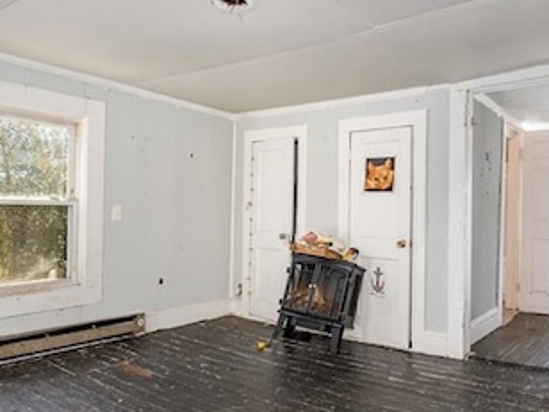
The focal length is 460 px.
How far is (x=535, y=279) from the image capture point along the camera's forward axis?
539 centimetres

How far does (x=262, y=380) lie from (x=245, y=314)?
6.93ft

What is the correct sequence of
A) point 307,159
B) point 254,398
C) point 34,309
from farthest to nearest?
point 307,159 > point 34,309 > point 254,398

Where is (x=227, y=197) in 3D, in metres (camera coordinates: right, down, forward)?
(-0.50, -0.10, 5.57)

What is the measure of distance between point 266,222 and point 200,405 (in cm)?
262

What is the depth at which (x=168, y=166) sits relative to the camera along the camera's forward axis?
5005mm

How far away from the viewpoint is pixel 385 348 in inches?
163

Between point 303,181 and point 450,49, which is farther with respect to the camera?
point 303,181

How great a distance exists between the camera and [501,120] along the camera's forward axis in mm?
4640

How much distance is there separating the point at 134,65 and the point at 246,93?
1.09 meters

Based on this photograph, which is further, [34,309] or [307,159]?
[307,159]

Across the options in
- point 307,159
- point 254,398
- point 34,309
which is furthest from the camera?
point 307,159

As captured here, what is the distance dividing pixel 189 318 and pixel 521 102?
4195 millimetres

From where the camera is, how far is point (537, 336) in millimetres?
4311

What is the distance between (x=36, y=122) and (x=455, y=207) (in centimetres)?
365

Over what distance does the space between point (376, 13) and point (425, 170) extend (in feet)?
6.02

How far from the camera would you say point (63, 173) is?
172 inches

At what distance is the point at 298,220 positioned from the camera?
501 centimetres

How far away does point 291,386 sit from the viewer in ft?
10.6

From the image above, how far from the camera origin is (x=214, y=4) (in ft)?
8.78

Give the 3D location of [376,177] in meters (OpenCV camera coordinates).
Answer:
(1.03, -0.28, 4.38)

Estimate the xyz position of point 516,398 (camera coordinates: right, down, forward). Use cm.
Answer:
(162, 129, 282)

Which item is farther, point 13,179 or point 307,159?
point 307,159
